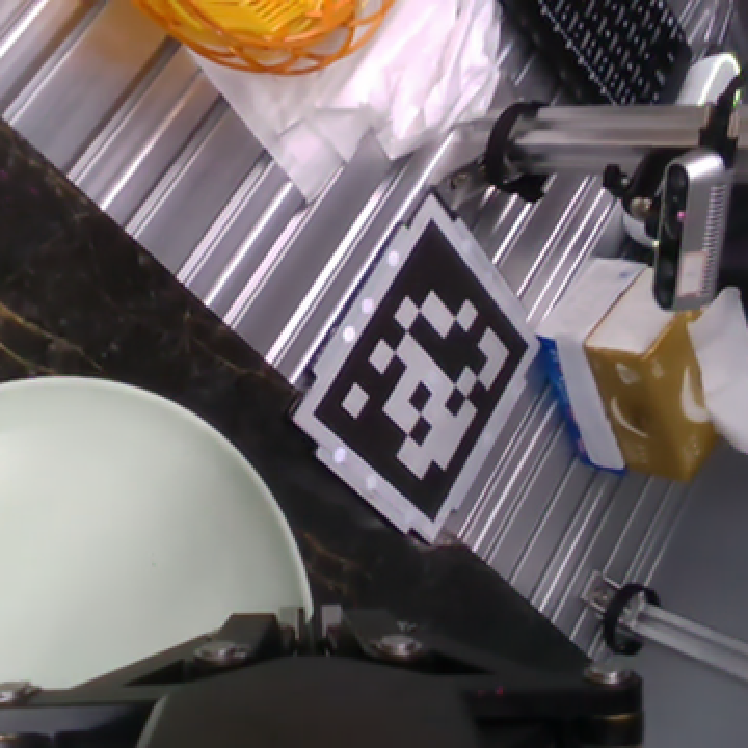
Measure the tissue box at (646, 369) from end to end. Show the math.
True span ≈ 15.1 cm
Edges: (631, 284), (666, 477)
Apparent span = √((666 − 631)² + (477 − 284)²) = 196 px
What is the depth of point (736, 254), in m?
0.70
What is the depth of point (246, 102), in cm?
49.4
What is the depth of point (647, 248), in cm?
78.4
